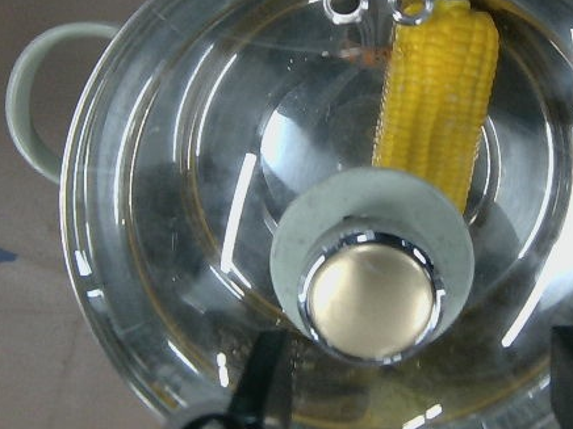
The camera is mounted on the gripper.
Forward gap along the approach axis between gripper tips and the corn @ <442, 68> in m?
0.112
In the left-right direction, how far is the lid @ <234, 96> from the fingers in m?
left by 0.082
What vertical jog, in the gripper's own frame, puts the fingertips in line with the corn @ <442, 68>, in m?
up by 0.074
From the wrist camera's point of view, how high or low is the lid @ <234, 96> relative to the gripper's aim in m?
up by 0.060
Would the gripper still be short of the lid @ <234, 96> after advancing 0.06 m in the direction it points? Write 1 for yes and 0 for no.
1
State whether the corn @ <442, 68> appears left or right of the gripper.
right
